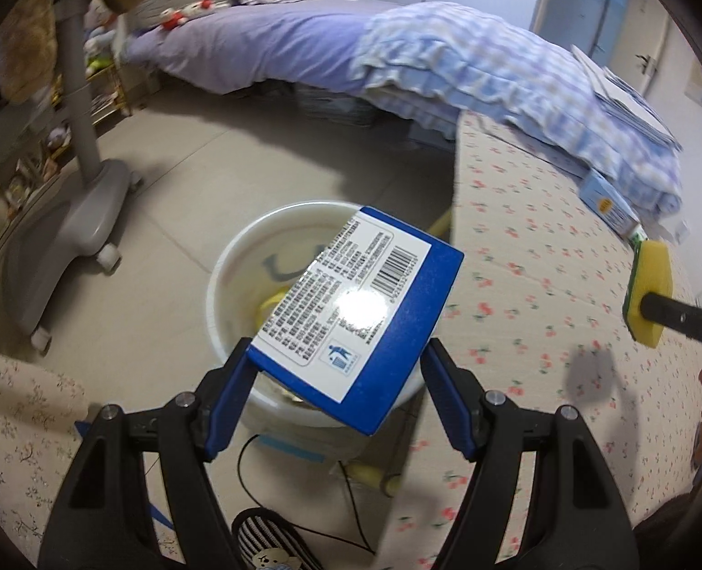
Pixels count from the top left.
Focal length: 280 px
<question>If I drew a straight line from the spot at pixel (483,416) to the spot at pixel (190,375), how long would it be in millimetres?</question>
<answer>506 mm</answer>
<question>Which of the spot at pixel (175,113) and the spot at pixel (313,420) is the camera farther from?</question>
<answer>The spot at pixel (175,113)</answer>
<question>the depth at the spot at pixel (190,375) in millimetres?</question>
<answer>433 mm</answer>
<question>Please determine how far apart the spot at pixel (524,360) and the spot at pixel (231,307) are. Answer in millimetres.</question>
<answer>247 mm</answer>
